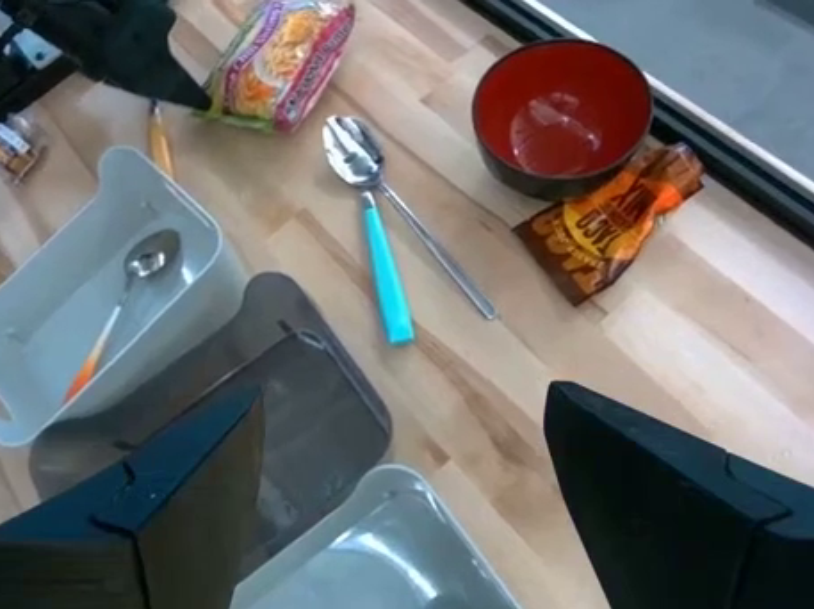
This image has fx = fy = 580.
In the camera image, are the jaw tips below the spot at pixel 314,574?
No.

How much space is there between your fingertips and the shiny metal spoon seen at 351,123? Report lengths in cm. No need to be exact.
The gap is 39 centimeters.

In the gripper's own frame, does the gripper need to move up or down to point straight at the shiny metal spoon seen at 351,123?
The gripper should go up.

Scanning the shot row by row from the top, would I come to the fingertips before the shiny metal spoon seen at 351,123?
No.

